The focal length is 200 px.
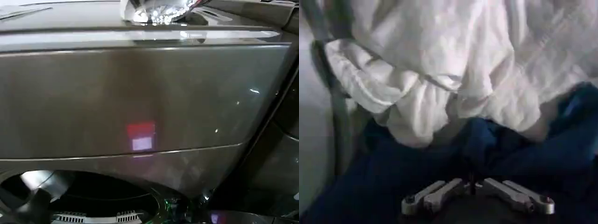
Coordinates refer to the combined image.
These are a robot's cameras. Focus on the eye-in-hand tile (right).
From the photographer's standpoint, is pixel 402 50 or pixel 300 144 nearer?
pixel 402 50

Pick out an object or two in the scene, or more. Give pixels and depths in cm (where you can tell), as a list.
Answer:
- dark navy garment (520,157)
- white-grey garment (470,60): 18.7 cm

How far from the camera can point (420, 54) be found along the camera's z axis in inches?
7.02

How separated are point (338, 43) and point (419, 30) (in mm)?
118

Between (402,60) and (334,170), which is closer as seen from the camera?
(402,60)

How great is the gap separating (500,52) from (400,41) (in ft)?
0.309

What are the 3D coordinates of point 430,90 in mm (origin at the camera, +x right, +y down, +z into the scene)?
(-19, -23, 221)

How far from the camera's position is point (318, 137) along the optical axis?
29.4 cm

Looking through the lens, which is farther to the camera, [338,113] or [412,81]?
[338,113]

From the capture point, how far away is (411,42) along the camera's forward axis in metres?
0.180

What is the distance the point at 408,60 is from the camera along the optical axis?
0.192m

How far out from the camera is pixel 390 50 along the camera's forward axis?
7.74 inches

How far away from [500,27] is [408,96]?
0.117 m

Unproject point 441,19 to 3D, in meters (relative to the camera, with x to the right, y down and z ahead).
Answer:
(-0.005, -0.075, 0.165)

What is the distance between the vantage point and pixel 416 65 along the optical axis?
0.188 meters

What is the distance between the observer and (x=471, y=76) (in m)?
0.191

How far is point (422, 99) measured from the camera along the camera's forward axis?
0.737ft

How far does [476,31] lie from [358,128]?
0.227 m
